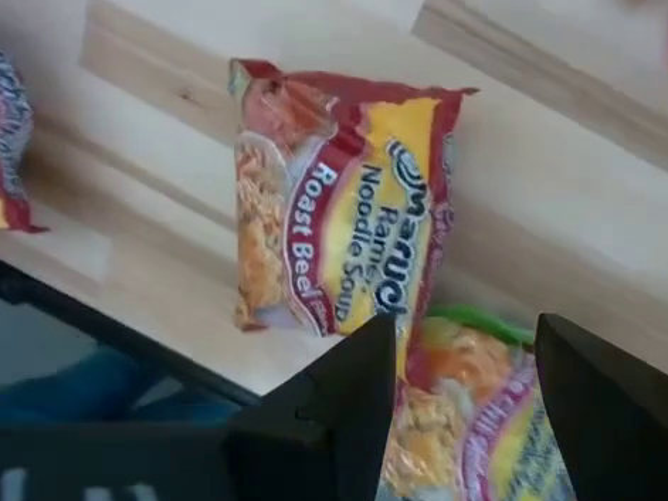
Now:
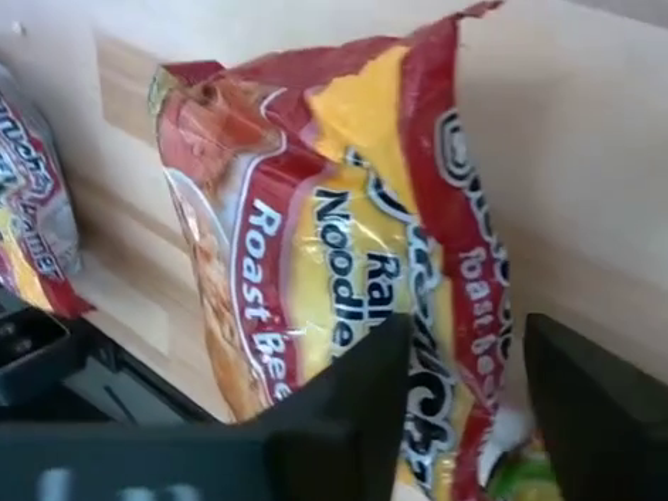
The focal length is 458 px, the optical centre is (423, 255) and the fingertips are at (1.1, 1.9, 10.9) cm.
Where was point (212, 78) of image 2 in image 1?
[279, 78]
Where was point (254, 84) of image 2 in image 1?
[316, 90]
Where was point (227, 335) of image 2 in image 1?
[270, 243]
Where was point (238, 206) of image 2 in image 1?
[305, 164]
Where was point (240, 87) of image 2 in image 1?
[307, 90]
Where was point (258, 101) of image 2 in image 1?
[323, 102]
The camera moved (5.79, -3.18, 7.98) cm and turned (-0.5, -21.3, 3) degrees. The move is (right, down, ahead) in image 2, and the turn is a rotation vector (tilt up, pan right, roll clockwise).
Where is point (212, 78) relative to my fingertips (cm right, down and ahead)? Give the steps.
Match in image 1: (279, 78)
Lens distortion: small
Without the rotation = (279, 78) rotated by (0.5, 21.3, -3) degrees = (445, 85)
Parallax in x = 445 - 212 = 233 px
Pixels from centre = 445 - 423 = 22 px
Depth = (focal length * move right - pixels from centre * move ahead) / parallax = (458 * 5.79 - 22 * 7.98) / 233 = (2651.82 - 175.56) / 233 = 2476.26 / 233 = 10.6 cm
Right of the camera = (x - centre x) * depth / focal length = (212 - 423) * 10.6 / 458 = -4.9 cm
Down from the camera = (y - centre y) * depth / focal length = (78 - 255) * 10.6 / 458 = -4.1 cm
Offset = (right, down, depth) - fingertips = (-4.9, -4.1, 10.6) - (1.1, 1.9, 10.9) = (-6.0, -6.0, -0.3) cm
Is that point where the fingertips would close? no
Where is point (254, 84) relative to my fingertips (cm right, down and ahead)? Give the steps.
Match in image 1: (316, 90)
Lens distortion: small
Without the rotation = (316, 90) rotated by (0.5, 21.3, -3) degrees = (480, 90)
Parallax in x = 480 - 254 = 226 px
Pixels from centre = 480 - 423 = 57 px
Depth = (focal length * move right - pixels from centre * move ahead) / parallax = (458 * 5.79 - 57 * 7.98) / 226 = (2651.82 - 454.86) / 226 = 2196.96 / 226 = 9.7 cm
Right of the camera = (x - centre x) * depth / focal length = (254 - 423) * 9.7 / 458 = -3.6 cm
Down from the camera = (y - centre y) * depth / focal length = (84 - 255) * 9.7 / 458 = -3.6 cm
Offset = (right, down, depth) - fingertips = (-3.6, -3.6, 9.7) - (1.1, 1.9, 10.9) = (-4.7, -5.5, -1.2) cm
Is that point where the fingertips would close? no
